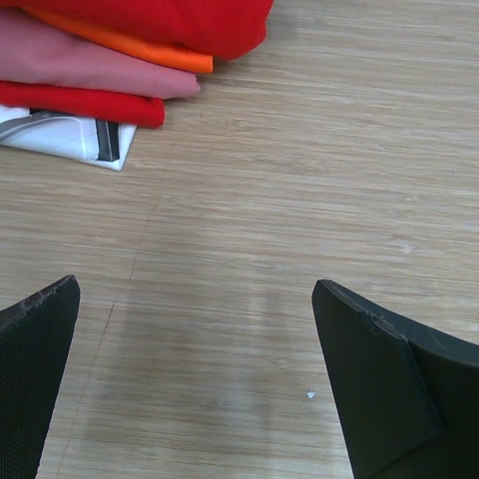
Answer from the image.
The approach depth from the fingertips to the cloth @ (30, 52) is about 0.119 m.
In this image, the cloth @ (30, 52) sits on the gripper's left.
